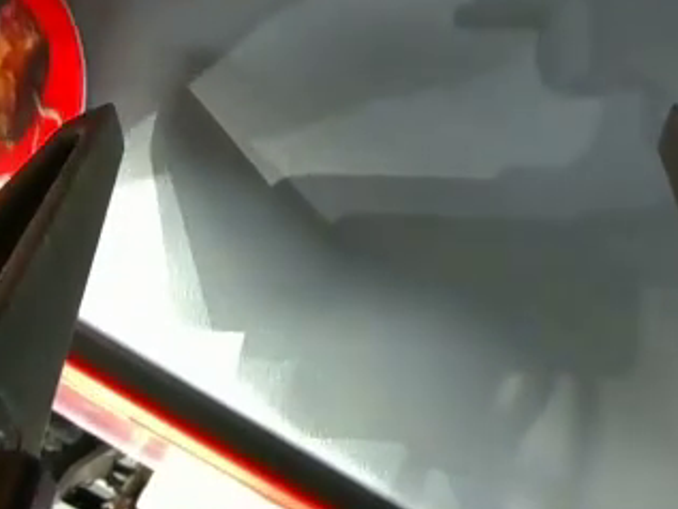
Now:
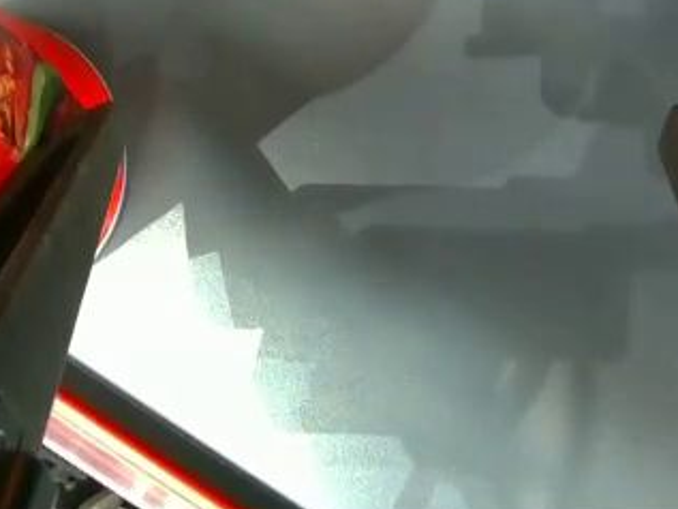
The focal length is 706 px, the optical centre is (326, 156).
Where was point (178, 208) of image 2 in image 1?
[144, 128]
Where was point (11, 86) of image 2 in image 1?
out of view
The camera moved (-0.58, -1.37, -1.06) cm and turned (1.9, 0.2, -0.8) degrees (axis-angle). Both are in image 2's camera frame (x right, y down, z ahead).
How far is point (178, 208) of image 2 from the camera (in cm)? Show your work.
Match in image 1: (144, 128)
Lens distortion: small
With the camera's turn undone = (144, 128) rotated by (-1.9, -0.2, 0.8) degrees = (142, 149)
Shift in y = 149 - 208 = -59 px
Pixels from centre = 149 - 156 = -7 px
Depth = (focal length * move down - pixels from centre * move ahead) / shift = (706 * (-1.37) - (-7) * (-1.06)) / (-59) = (-967.22 - 7.42) / (-59) = -974.64 / (-59) = 16.5 cm
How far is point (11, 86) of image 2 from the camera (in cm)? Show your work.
Match in image 1: out of view, so can't triangulate
Depth by eye: about 12.1 cm
